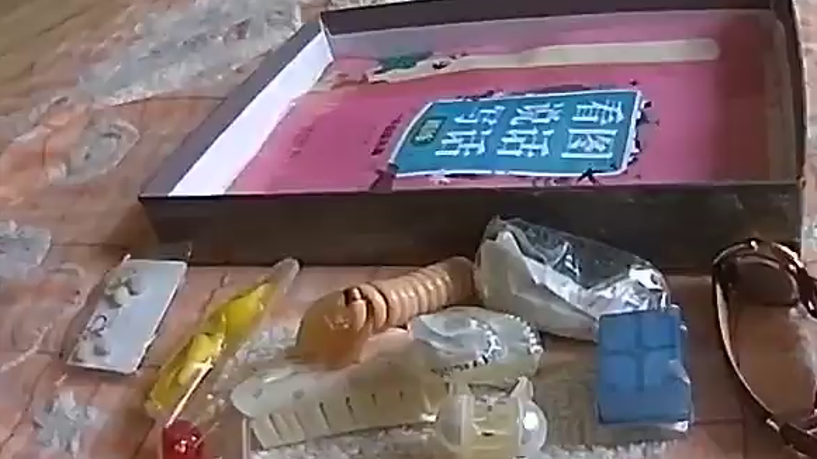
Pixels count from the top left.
If I'm looking through this camera, how far away is the small dark blue box at pixel (x=640, y=344)? Reply in plain English.
Answer: 289 millimeters or so.
I need the width of the small dark blue box at pixel (x=640, y=344). Reply in plain English.
Answer: Approximately 30 millimeters.
What distance separates the dark shallow box at pixel (x=296, y=166) from the camera? Reply in plain English.
Answer: I'd say 455 millimeters.
In three-dimensional space, how far apart are the dark shallow box at pixel (x=296, y=166) and the small dark blue box at pixel (x=640, y=344)? Reply in plain English.
Answer: That's roughly 244 millimeters.
